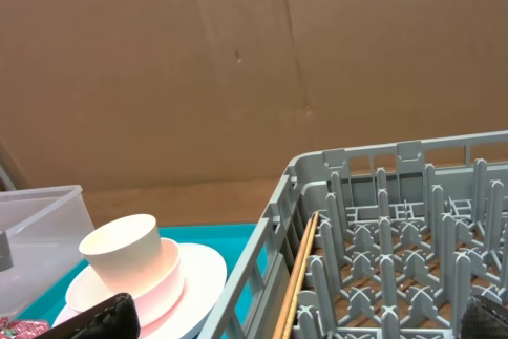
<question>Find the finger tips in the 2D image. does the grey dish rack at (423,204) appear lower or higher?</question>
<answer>Higher.</answer>
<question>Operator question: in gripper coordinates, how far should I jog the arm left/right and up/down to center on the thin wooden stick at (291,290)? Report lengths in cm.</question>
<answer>Left: 0.8 cm / down: 15.9 cm.</answer>
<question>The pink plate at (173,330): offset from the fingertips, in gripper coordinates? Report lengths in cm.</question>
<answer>Left: 12.4 cm / down: 19.5 cm / forward: 17.2 cm.</answer>
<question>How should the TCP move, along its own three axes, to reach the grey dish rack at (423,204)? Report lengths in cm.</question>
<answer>Right: 16.2 cm / down: 13.4 cm / forward: 32.5 cm.</answer>
